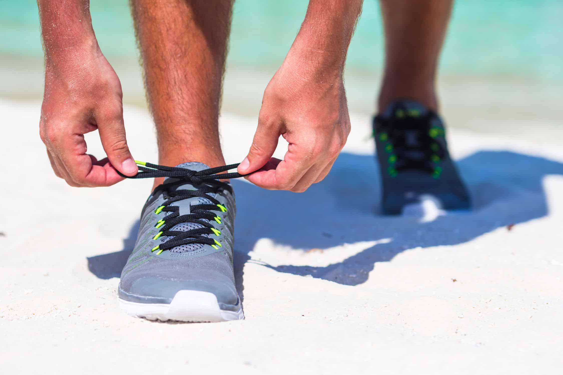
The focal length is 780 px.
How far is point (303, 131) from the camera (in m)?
0.63
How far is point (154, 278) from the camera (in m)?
0.63
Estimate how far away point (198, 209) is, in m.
0.70
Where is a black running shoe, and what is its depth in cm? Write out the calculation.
Location: (415, 158)
Endpoints: (391, 104), (443, 208)
Apparent size = √((443 - 391)² + (208 - 104)²) = 116 px
Physical size ≈ 14.9 cm
Distance = focal length · physical size / apparent size = 780 · 14.9 / 116 = 100.2 cm
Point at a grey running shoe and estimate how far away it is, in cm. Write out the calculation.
Location: (184, 248)
Endpoints: (175, 319), (194, 162)
Apparent size = √((194 - 175)² + (319 - 162)²) = 158 px
Physical size ≈ 13.6 cm
Distance = focal length · physical size / apparent size = 780 · 13.6 / 158 = 67.1 cm
